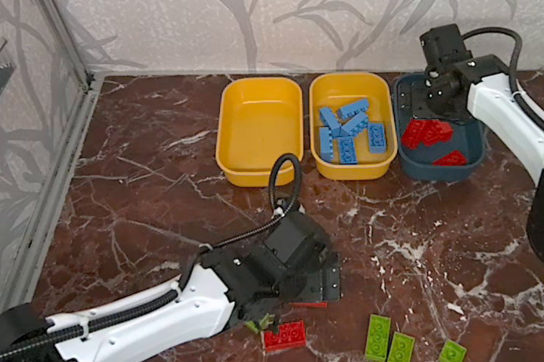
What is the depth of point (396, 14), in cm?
115.6
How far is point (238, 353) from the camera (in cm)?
84.9
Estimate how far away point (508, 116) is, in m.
0.684
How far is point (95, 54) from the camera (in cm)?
122.9
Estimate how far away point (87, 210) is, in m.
1.016
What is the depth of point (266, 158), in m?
1.075
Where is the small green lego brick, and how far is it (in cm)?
(452, 354), 82.8 cm
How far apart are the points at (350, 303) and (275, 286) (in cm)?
29.5
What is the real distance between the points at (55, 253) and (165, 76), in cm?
45.0
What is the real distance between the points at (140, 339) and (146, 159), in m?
0.640
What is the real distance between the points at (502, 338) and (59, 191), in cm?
85.1
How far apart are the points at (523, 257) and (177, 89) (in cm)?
78.7
